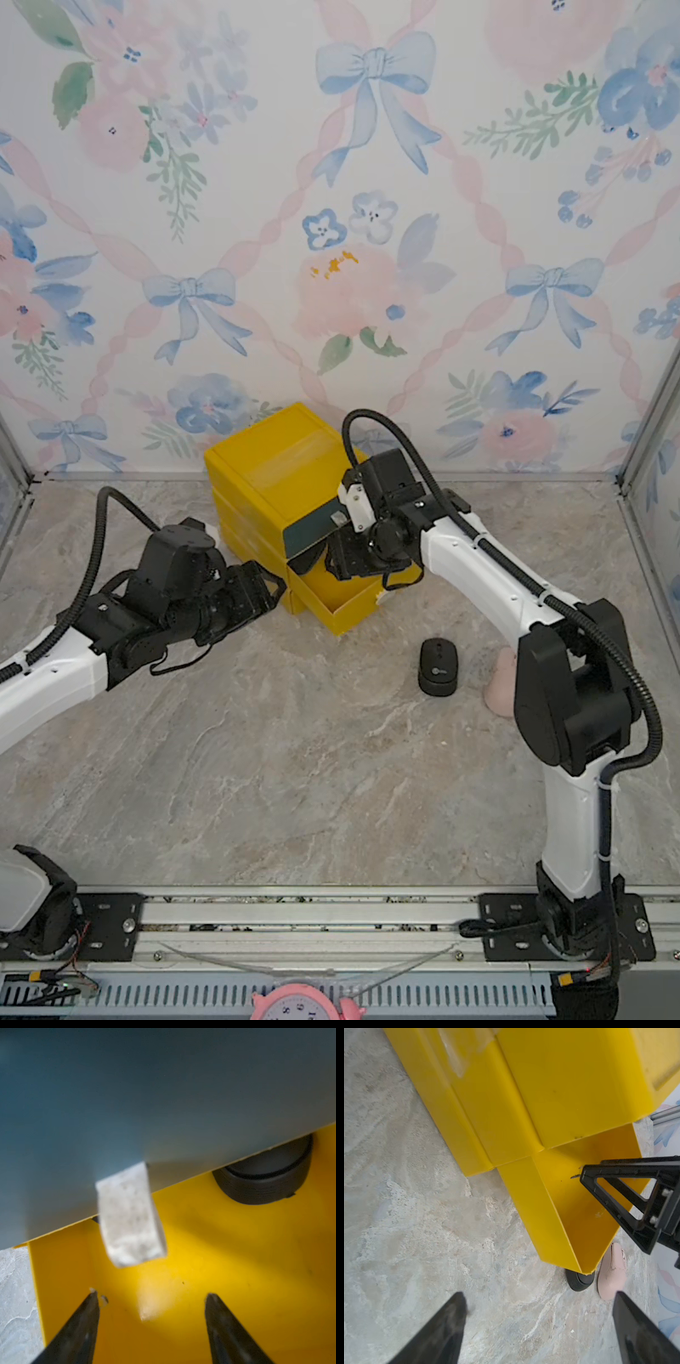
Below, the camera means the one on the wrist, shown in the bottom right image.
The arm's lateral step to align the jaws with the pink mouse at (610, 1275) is 14.0 cm right.
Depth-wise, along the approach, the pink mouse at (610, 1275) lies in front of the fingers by 22.9 cm.
